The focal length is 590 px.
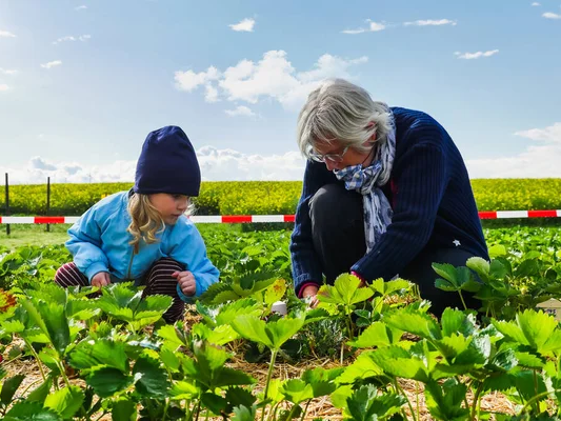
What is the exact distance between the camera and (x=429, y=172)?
263cm

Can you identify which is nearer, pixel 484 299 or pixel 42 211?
pixel 484 299

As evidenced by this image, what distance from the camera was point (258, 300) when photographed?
6.09ft

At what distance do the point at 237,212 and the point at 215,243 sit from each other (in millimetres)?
12189

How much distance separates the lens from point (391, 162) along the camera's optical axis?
9.13 ft

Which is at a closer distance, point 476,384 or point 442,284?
point 476,384

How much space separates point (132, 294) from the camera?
143 centimetres

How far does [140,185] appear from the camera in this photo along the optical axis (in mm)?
2894

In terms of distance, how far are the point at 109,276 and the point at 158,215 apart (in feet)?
1.38

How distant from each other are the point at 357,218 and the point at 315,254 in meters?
0.29

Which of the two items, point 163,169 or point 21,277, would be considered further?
point 21,277

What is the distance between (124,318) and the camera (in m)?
1.31

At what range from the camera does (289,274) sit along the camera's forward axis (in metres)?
3.76

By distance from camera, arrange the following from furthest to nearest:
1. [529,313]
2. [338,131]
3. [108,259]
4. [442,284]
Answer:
[108,259], [338,131], [442,284], [529,313]

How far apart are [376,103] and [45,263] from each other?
8.06 feet

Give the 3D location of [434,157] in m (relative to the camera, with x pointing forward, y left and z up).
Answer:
(2.64, -0.68, 0.24)

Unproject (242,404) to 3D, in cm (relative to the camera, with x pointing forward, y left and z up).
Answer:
(98, 6, -32)

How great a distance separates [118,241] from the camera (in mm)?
2980

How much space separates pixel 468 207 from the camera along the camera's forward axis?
9.61ft

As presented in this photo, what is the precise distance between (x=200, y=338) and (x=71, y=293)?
1133 mm

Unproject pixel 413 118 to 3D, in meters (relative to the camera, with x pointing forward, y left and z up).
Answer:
(2.85, -0.63, 0.44)

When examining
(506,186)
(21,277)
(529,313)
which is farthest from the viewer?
(506,186)

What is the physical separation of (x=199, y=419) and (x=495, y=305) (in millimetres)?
1201
